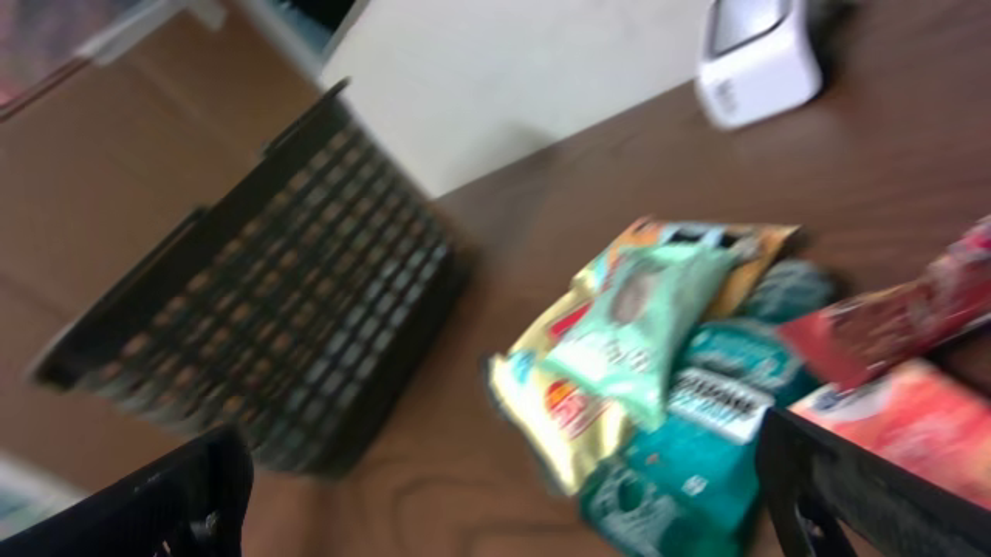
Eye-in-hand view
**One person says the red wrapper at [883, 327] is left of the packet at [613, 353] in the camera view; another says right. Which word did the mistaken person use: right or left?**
left

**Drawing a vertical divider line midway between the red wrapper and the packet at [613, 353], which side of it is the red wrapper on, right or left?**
right

